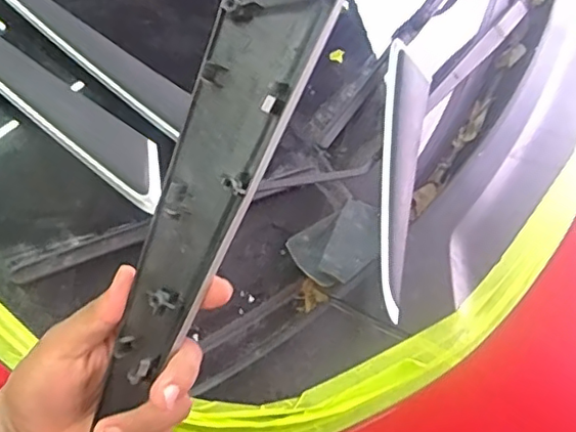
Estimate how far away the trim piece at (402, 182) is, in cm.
69.5
